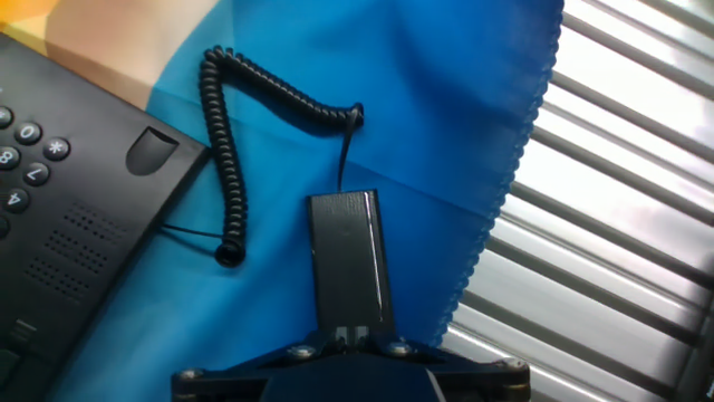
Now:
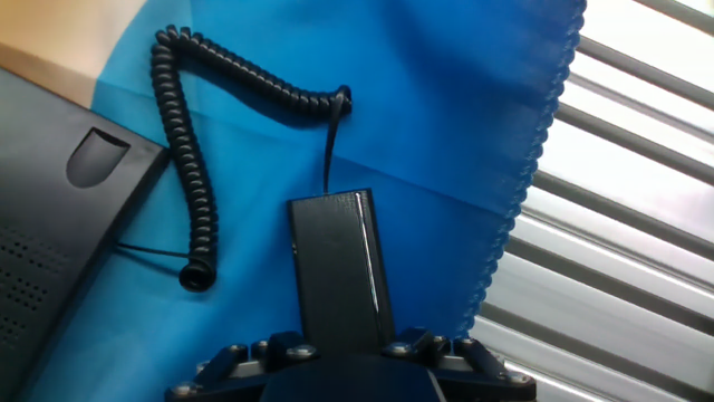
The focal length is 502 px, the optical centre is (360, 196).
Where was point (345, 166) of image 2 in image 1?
[356, 170]
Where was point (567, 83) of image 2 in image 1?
[542, 110]
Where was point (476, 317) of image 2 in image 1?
[460, 303]
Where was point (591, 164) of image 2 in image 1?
[561, 179]
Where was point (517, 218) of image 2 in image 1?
[496, 220]
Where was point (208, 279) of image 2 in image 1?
[238, 257]
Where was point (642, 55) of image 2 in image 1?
[605, 91]
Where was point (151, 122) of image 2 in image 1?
[196, 125]
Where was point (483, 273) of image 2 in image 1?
[467, 264]
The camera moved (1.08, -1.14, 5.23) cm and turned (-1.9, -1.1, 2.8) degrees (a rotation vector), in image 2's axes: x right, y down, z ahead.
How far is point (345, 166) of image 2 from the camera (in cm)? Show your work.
Match in image 1: (356, 170)
Lens distortion: small
Without the rotation = (356, 170) rotated by (1.9, 1.1, -2.8) degrees = (364, 153)
Disparity in x = 364 - 345 = 19 px
Pixels from centre = 364 - 360 = 4 px
Depth = (focal length * move right - pixels from centre * move ahead) / disparity = (502 * 1.08 - 4 * 5.23) / 19 = (542.16 - 20.92) / 19 = 521.24 / 19 = 27.4 cm
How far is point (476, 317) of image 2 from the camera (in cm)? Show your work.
Match in image 1: (460, 303)
Lens distortion: small
Without the rotation = (460, 303) rotated by (1.9, 1.1, -2.8) degrees = (474, 281)
Disparity in y = 281 - 317 = -36 px
Pixels from centre = 281 - 196 = 85 px
Depth = (focal length * move down - pixels from centre * move ahead) / disparity = (502 * (-1.14) - 85 * 5.23) / (-36) = (-572.28 - 444.55) / (-36) = -1016.83 / (-36) = 28.2 cm
